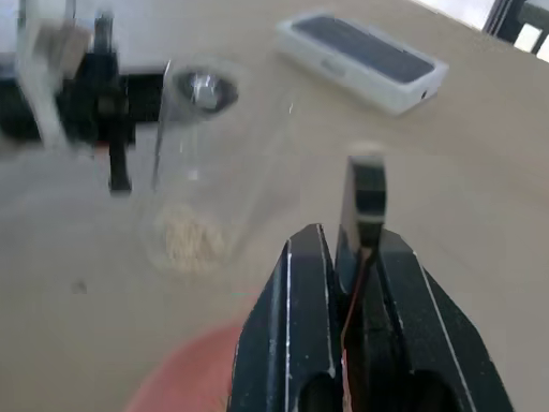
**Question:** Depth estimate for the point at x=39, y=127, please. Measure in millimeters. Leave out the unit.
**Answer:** 249

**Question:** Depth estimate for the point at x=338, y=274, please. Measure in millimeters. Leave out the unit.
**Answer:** 71

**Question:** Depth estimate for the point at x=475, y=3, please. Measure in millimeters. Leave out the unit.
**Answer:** 783

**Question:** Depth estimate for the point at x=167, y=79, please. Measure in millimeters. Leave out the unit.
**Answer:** 260

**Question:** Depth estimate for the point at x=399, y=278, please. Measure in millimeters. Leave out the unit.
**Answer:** 69

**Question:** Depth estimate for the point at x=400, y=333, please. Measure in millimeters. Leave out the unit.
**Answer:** 61

